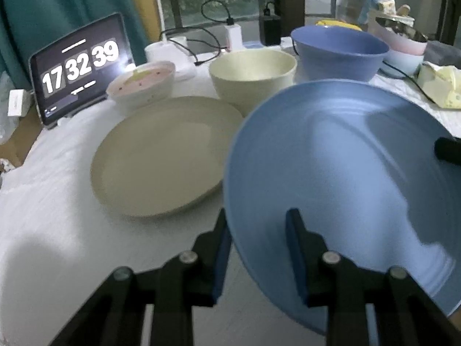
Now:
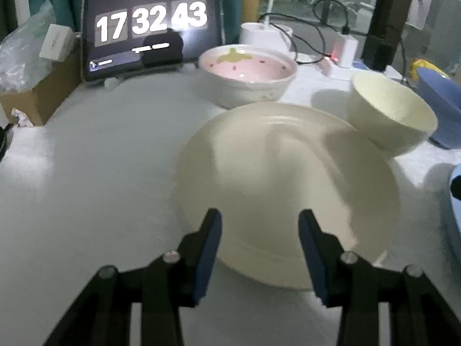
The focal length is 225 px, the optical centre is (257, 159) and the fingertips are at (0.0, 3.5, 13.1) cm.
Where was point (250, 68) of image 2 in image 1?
[151, 80]
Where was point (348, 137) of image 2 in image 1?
[211, 109]
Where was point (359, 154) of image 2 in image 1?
[219, 119]
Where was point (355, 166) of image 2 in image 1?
[217, 129]
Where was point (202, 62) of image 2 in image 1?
[110, 89]
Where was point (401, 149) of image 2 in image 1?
[259, 103]
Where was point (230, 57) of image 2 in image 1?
[135, 77]
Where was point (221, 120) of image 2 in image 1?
[119, 126]
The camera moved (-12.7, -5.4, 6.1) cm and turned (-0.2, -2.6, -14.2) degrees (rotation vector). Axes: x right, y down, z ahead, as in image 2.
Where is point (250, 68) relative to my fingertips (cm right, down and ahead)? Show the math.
Same point in image 1: (151, 80)
Lens distortion: too large to triangulate
Estimated depth ≈ 30.4 cm
Right of the camera ≈ -1.0 cm
Down from the camera ≈ -13.2 cm
From the fingertips = (right, down, depth) − fingertips = (-1.0, -13.2, 30.4) − (0.0, 3.5, 13.1) = (-1.0, -16.7, 17.3) cm
Would the fingertips close on that exact spot? no
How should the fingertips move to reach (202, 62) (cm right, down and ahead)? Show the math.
Same point in image 1: (110, 89)
Lens distortion: too large to triangulate
Estimated depth ≈ 24.0 cm
Right of the camera ≈ -6.4 cm
Down from the camera ≈ -11.4 cm
From the fingertips = (right, down, depth) − fingertips = (-6.4, -11.4, 24.0) − (0.0, 3.5, 13.1) = (-6.4, -14.9, 10.9) cm
Would the fingertips close on that exact spot? no
